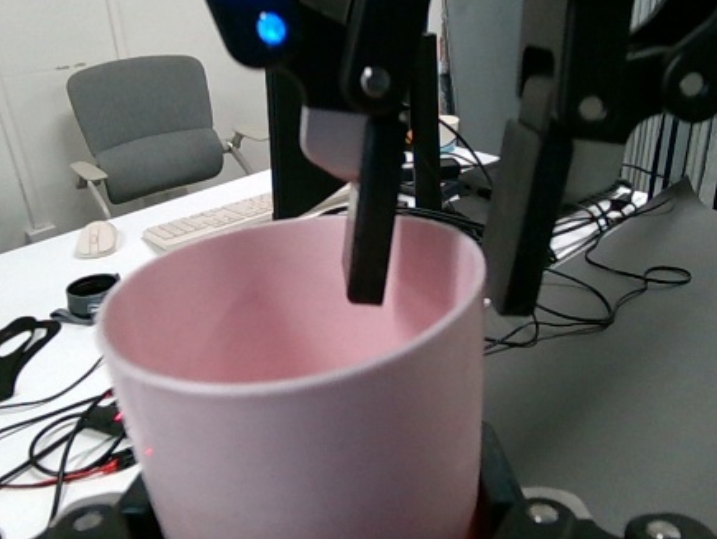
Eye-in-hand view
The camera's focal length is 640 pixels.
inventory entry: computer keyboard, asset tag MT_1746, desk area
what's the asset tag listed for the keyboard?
the keyboard's asset tag is MT_1746.
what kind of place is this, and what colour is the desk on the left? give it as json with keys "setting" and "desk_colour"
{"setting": "office or lab workspace", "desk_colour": "white"}
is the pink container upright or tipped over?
it's standing upright with its open top facing up.
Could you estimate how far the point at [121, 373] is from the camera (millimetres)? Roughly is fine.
92 mm
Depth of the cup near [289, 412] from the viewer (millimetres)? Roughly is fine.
83 mm
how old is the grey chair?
can't tell from the photo
